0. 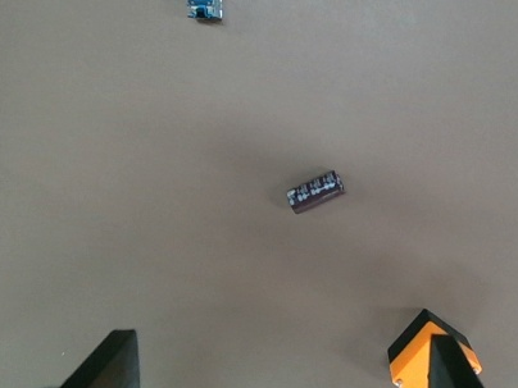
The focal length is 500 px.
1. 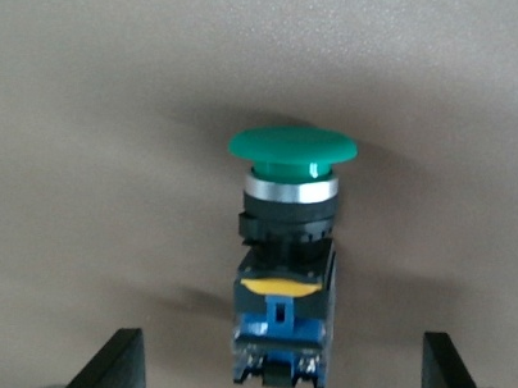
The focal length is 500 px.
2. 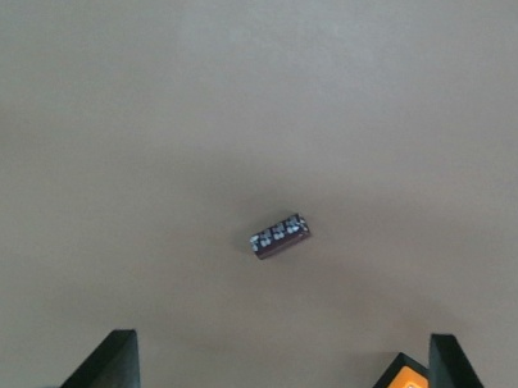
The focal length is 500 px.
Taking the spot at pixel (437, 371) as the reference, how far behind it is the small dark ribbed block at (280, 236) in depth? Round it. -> Approximately 41 centimeters
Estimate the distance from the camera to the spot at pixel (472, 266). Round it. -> Approximately 55 centimeters
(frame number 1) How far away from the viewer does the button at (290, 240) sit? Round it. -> Approximately 15 centimeters
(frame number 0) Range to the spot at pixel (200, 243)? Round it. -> Approximately 62 centimeters
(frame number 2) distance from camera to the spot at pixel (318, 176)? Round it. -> Approximately 56 centimeters
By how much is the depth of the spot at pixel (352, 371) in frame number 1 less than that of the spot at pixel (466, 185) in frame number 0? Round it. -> 37 centimeters
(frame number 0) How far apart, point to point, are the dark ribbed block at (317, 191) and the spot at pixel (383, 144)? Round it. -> Approximately 9 centimeters
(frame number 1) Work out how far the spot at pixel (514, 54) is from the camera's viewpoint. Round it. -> Approximately 15 centimeters
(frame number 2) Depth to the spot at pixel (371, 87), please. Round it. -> Approximately 53 centimeters
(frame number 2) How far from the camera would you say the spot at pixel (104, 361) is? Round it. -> Approximately 14 centimeters
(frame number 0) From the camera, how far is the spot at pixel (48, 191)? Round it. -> Approximately 63 centimeters
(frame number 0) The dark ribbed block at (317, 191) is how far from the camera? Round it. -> Approximately 56 centimeters
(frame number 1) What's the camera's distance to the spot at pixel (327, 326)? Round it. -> Approximately 16 centimeters
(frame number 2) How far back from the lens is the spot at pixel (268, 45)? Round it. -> Approximately 53 centimeters
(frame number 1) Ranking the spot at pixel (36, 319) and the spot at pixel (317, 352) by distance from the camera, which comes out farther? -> The spot at pixel (36, 319)
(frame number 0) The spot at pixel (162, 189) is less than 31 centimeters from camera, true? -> No
